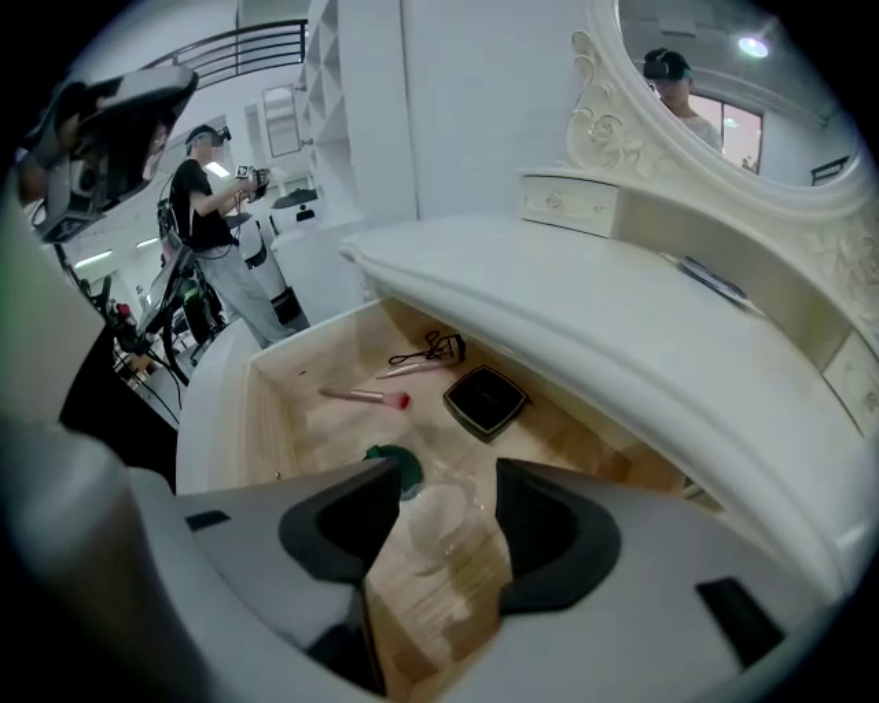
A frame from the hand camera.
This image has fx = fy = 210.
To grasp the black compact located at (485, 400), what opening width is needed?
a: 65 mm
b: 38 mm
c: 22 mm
a: 65 mm
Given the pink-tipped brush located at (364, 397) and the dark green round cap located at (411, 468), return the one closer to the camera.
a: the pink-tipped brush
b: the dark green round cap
b: the dark green round cap
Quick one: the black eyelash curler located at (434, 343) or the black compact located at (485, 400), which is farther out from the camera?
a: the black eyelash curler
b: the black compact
a: the black eyelash curler
